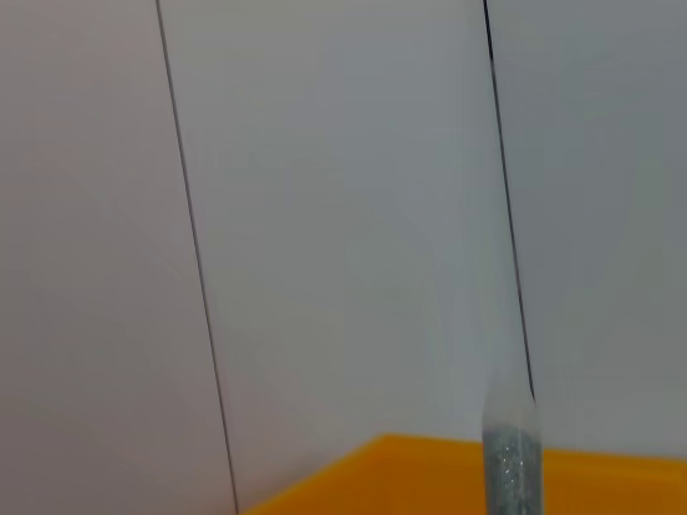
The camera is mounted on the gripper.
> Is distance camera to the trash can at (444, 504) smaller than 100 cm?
Yes.
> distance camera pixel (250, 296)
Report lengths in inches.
Approx. 18.0 in.
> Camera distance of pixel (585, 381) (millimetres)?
Approx. 730 mm.
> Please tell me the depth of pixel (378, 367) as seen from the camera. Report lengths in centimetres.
Approx. 55.5 cm.
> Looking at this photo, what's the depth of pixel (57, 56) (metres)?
Approx. 0.369 m.
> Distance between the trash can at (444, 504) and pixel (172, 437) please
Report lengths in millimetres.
Approx. 166 mm.
